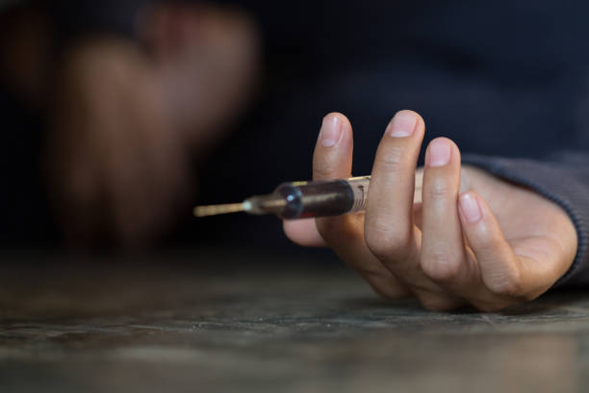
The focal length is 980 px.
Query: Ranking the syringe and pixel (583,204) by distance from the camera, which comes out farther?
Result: pixel (583,204)
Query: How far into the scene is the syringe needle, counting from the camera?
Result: ~33.3 centimetres
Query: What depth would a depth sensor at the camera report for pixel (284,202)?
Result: ~33.8 centimetres
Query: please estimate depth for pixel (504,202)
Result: ~41.6 centimetres
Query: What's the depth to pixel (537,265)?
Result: ~35.3 centimetres
